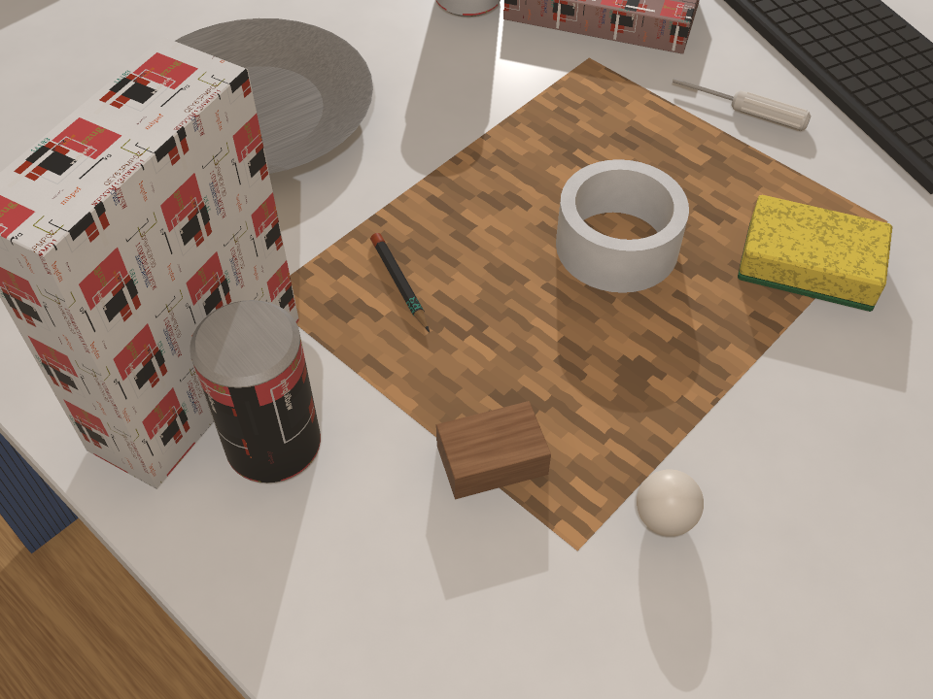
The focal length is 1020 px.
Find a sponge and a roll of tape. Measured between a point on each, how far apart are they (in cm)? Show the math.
Sponge: pixel (816, 252), depth ≈ 77.4 cm
Roll of tape: pixel (627, 197), depth ≈ 83.0 cm
Difference in the image plane ≈ 14.5 cm
Depth difference = 83.0 - 77.4 = 5.6 cm
Distance = √(difference in the image plane² + depth difference²) = √(14.5² + 5.6²) = 15.5 cm
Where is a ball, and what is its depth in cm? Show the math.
Pixel: (670, 502)
Edges: (646, 479), (693, 526)
Size in the image = √((693 - 646)² + (526 - 479)²) = 66 px
Actual size ≈ 4.1 cm
Distance = focal length × actual size / size in the image = 1020 × 4.1 / 66 = 63.4 cm
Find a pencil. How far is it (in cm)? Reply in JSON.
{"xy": [399, 279], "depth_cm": 78.8}
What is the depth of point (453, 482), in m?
0.67
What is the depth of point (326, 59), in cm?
94.4
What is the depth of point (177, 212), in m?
0.58
